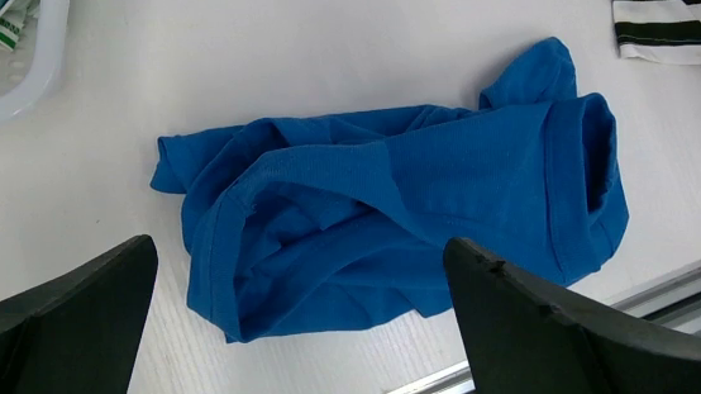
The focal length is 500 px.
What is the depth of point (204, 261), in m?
0.296
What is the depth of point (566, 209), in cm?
31.8
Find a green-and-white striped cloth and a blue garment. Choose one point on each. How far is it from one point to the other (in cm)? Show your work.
Green-and-white striped cloth: pixel (3, 34), depth: about 32.0 cm
Blue garment: pixel (322, 219), depth: about 31.4 cm
Gap across the image: about 24.1 cm
Depth gap = 32.0 - 31.4 = 0.6 cm
Straight-line distance = sqrt(gap across the image^2 + depth gap^2) = sqrt(24.1^2 + 0.6^2) = 24.1 cm
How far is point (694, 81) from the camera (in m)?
0.393
